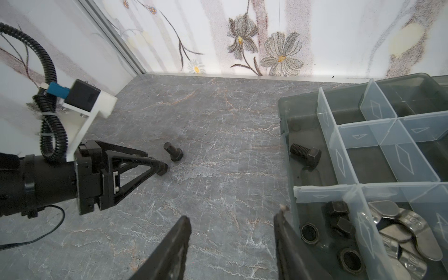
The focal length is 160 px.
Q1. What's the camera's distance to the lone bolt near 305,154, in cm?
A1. approximately 23.3 cm

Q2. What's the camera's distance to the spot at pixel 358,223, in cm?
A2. approximately 16.6 cm

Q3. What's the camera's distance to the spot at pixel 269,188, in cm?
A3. approximately 23.9 cm

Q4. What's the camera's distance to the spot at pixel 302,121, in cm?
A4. approximately 28.4 cm

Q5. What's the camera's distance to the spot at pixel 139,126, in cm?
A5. approximately 43.9 cm

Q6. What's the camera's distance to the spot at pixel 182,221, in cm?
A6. approximately 8.5 cm

